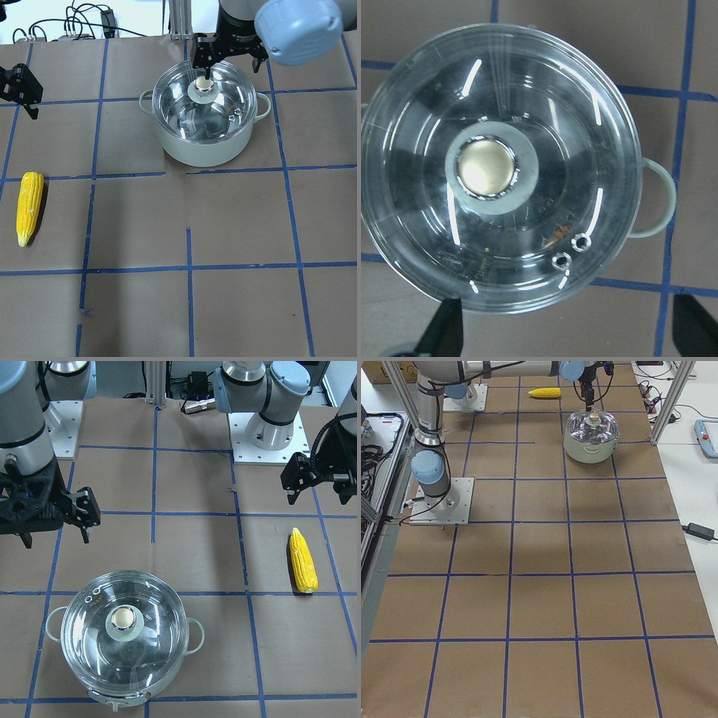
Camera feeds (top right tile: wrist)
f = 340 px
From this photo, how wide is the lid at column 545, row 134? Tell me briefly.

Looks like 250mm.

